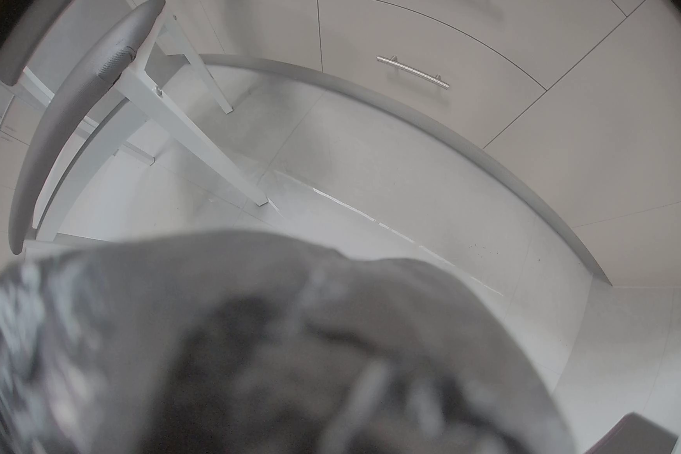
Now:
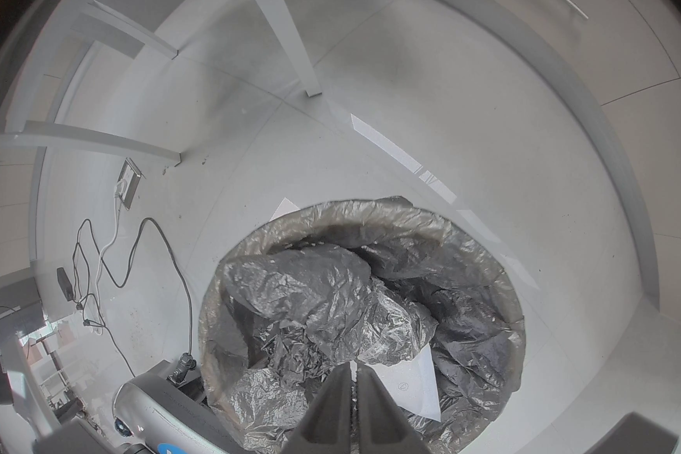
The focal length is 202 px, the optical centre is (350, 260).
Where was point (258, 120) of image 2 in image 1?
[226, 226]
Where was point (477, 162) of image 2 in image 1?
[384, 230]
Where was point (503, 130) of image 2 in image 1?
[402, 198]
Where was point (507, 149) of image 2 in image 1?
[407, 213]
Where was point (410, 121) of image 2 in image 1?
[330, 213]
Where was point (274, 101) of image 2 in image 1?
[235, 210]
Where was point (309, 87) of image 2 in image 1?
[257, 199]
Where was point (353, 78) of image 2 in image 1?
[287, 186]
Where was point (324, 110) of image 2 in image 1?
[271, 215]
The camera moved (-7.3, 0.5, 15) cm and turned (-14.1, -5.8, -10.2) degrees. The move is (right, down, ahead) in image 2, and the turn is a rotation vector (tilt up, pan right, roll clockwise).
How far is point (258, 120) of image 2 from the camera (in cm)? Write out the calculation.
Match in image 1: (226, 226)
Lens distortion: too large to triangulate
Estimated depth ~ 31.4 cm
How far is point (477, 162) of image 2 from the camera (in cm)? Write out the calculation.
Match in image 1: (384, 230)
Lens distortion: too large to triangulate
Estimated depth ~ 30.4 cm
